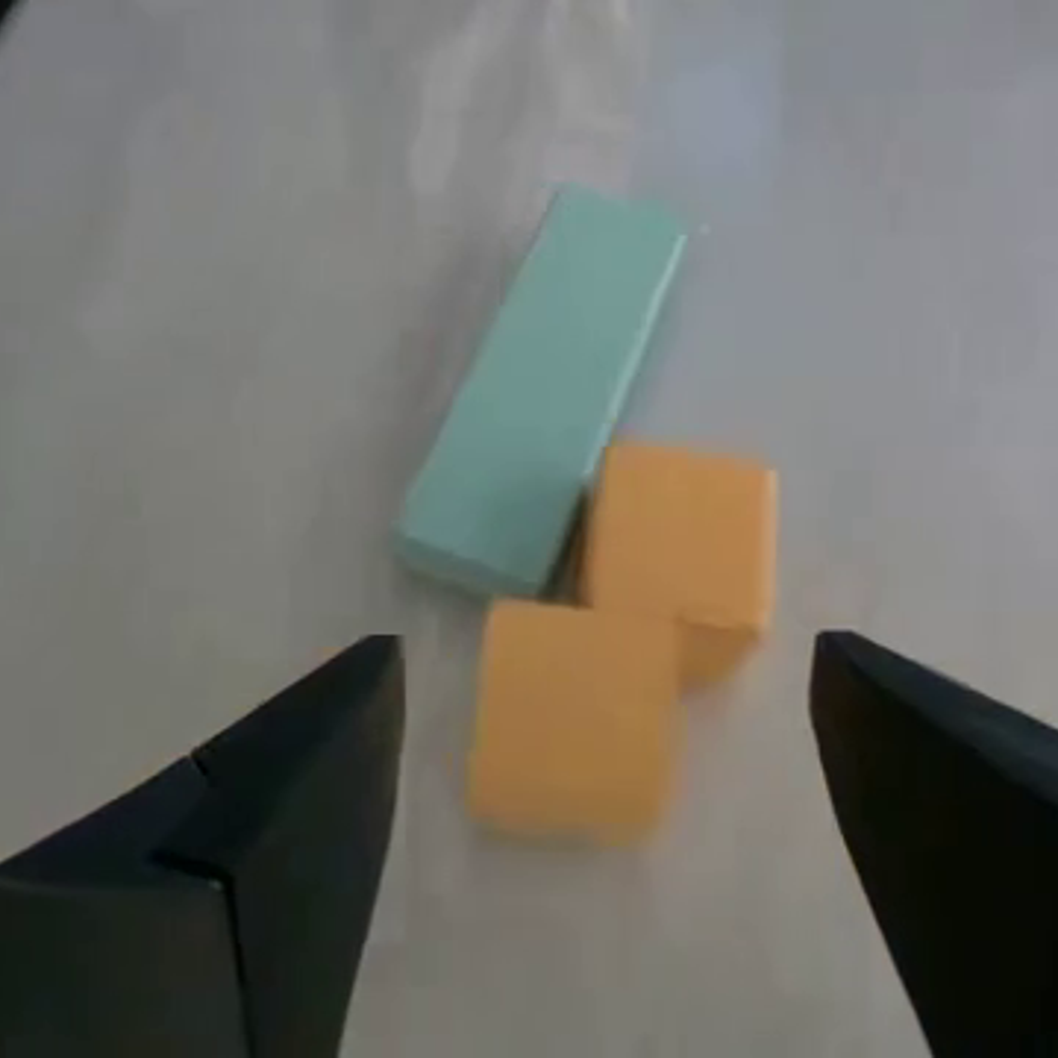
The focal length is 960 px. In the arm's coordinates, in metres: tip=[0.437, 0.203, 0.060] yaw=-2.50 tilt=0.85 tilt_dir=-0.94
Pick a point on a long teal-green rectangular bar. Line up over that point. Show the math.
Long teal-green rectangular bar: at (545, 389)
Going straight down, the gripper lands at: (612, 749)
Error right in the picture ~ -0.009 m
Error up in the picture ~ 0.068 m
Picture right, in the arm's axes = (cos(yaw), sin(yaw)) = (cos(-2.50), sin(-2.50)) = (-0.801, -0.598)
Picture up, in the arm's axes = (-sin(yaw), cos(yaw)) = (0.598, -0.801)
Move = error right * picture right + error up * picture up = -0.009 * (-0.801, -0.598) + 0.068 * (0.598, -0.801) = (0.048, -0.049) m
Goal = tip + move = (0.437, 0.203) + (0.048, -0.049) = (0.485, 0.154) m
Distance to move = sqrt(0.048**2 + (-0.049)**2) = 0.069 m
Lined up before the move (within 0.02 m)? 0.069 >= 0.02, so no
